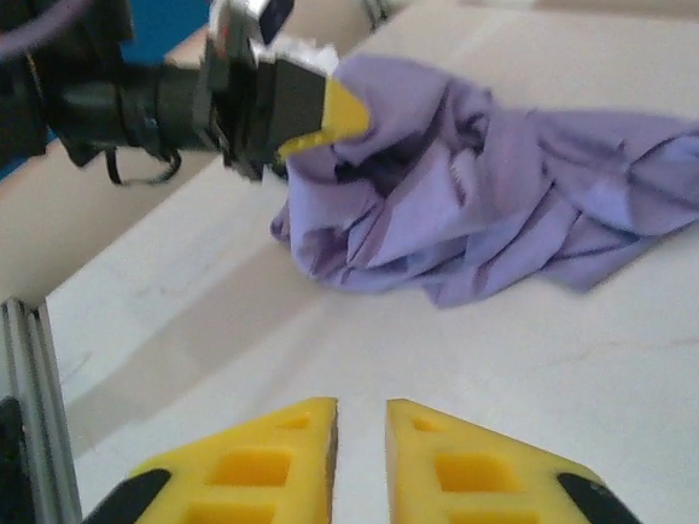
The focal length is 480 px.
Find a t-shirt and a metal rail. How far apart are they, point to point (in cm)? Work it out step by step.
T-shirt: at (491, 191), depth ≈ 34.0 cm
Metal rail: at (15, 384), depth ≈ 53.4 cm
Difference across the image ≈ 52.3 cm
Depth difference = 53.4 - 34.0 = 19.4 cm
Straight-line distance = sqrt(difference across the image^2 + depth difference^2) = sqrt(52.3^2 + 19.4^2) = 55.8 cm
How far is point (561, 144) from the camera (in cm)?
37.0
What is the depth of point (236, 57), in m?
0.266
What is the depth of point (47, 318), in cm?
61.5
